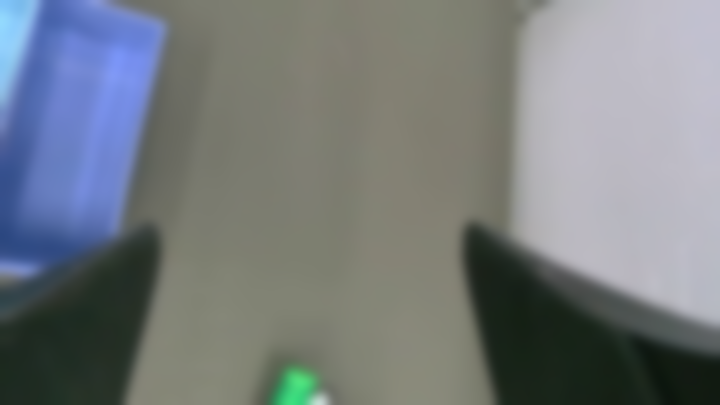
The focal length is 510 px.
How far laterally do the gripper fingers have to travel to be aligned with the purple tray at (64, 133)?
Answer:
18.0 cm left, more or less.
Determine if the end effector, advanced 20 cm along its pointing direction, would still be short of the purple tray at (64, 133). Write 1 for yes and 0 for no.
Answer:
0
